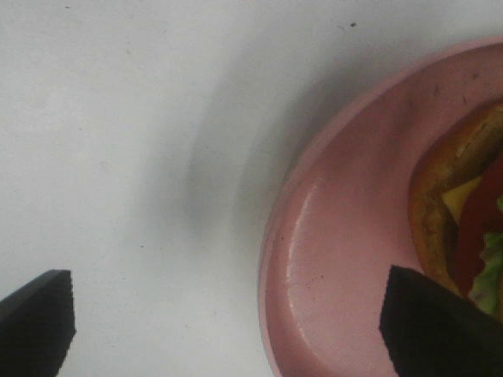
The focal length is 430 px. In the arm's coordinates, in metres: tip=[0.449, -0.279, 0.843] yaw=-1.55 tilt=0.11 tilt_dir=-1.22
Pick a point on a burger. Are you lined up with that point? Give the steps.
Burger: at (460, 215)
Spot straight below the gripper: (205, 195)
Offset right in the image ~ 0.093 m
Offset up in the image ~ 0.008 m, after correcting for the viewing angle (in raw pixels, the point is below the landing spot)
Image right, in the arm's axes = (cos(yaw), sin(yaw)) = (cos(-1.55), sin(-1.55)) = (0.021, -1.000)
Image up, in the arm's axes = (-sin(yaw), cos(yaw)) = (1.000, 0.021)
Move = offset right * image right + offset up * image up = 0.093 * (0.021, -1.000) + 0.008 * (1.000, 0.021) = (0.010, -0.093) m
Target = tip + move = (0.449, -0.279) + (0.010, -0.093) = (0.459, -0.372) m
Length of the move = sqrt(0.010**2 + (-0.093)**2) = 0.094 m
Lined up (within 0.02 m)? 0.094 >= 0.02, so no
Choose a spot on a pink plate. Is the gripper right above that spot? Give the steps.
Pink plate: at (332, 284)
Spot straight below the gripper: (205, 195)
Offset right in the image ~ 0.065 m
Offset up in the image ~ -0.048 m
Image right, in the arm's axes = (cos(yaw), sin(yaw)) = (cos(-1.55), sin(-1.55)) = (0.021, -1.000)
Image up, in the arm's axes = (-sin(yaw), cos(yaw)) = (1.000, 0.021)
Move = offset right * image right + offset up * image up = 0.065 * (0.021, -1.000) + (-0.048) * (1.000, 0.021) = (-0.047, -0.066) m
Target = tip + move = (0.449, -0.279) + (-0.047, -0.066) = (0.402, -0.345) m
Length of the move = sqrt((-0.047)**2 + (-0.066)**2) = 0.081 m
Lined up (within 0.02 m)? 0.081 >= 0.02, so no
